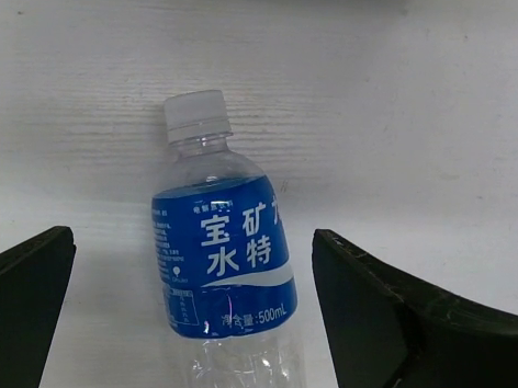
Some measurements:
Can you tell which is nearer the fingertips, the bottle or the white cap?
the bottle

